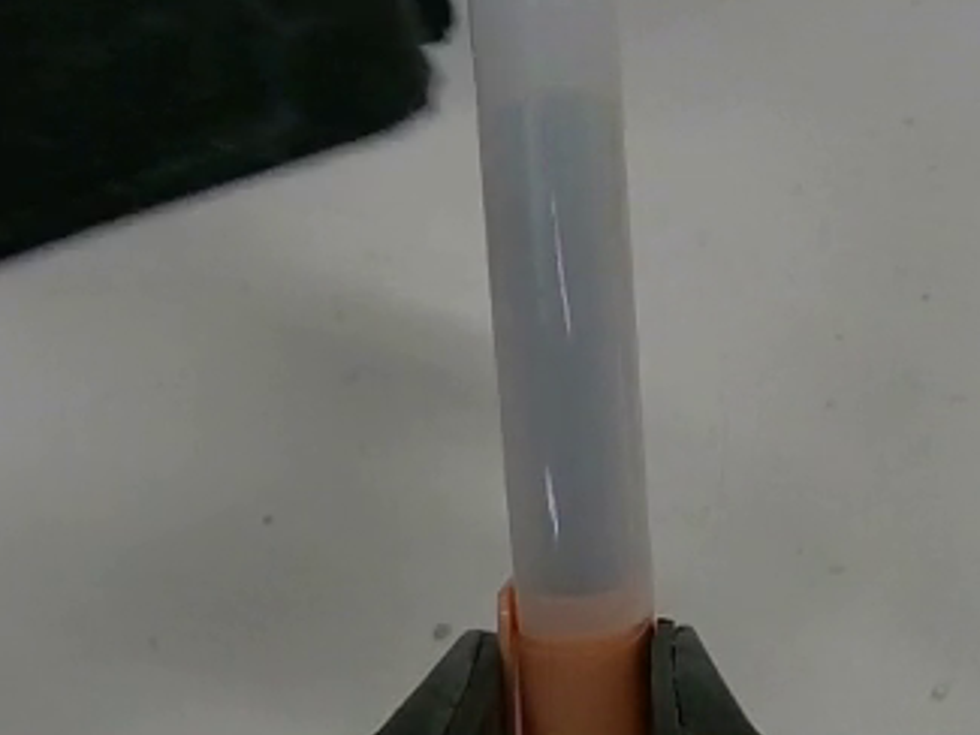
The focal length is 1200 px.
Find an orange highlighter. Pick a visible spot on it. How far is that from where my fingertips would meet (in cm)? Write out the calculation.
Where the fingertips would meet: pixel (585, 653), depth ≈ 14.9 cm
Orange highlighter: pixel (577, 609), depth ≈ 13.2 cm
Ahead = object depth − fingertip depth = 13.2 − 14.9 = -1.7 cm
Right of the fingertips ≈ 0.0 cm
Down from the fingertips ≈ -0.7 cm
Total distance = √(ahead² + right² + down²) = √((-1.7)² + 0.0² + (-0.7)²) = 1.8 cm
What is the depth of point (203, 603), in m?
0.35
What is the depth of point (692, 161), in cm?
29.5
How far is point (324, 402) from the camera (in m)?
0.34
